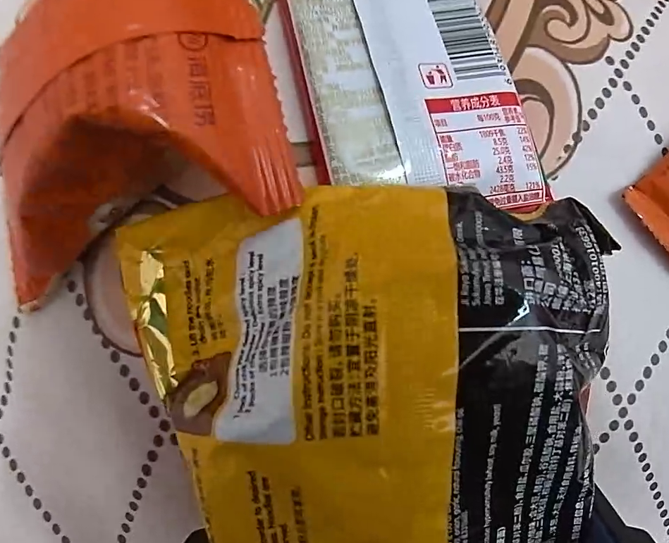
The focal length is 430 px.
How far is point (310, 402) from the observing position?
6.5 centimetres

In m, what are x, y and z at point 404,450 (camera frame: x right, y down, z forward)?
(0.011, 0.028, 0.063)

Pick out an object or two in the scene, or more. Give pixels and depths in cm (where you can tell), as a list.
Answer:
- red-bordered white flat sachet (400, 64)
- bent orange foil wrapper (131, 99)
- yellow-and-black crinkled foil noodle packet (386, 409): 6.4 cm

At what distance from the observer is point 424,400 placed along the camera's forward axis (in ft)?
0.208

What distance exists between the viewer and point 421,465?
0.206 ft

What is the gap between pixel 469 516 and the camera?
0.062 m

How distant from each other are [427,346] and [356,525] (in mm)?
33

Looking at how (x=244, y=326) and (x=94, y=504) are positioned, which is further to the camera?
(x=94, y=504)

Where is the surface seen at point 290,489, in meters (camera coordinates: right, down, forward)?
(-0.008, 0.035, 0.065)

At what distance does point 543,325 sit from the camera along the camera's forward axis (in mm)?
64

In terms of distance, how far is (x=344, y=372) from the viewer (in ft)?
0.213

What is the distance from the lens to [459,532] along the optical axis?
6.2 cm

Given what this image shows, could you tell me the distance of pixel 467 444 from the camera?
63mm

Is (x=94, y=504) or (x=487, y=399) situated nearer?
(x=487, y=399)

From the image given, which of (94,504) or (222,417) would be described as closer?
(222,417)

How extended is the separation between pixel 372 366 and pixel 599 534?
0.058m
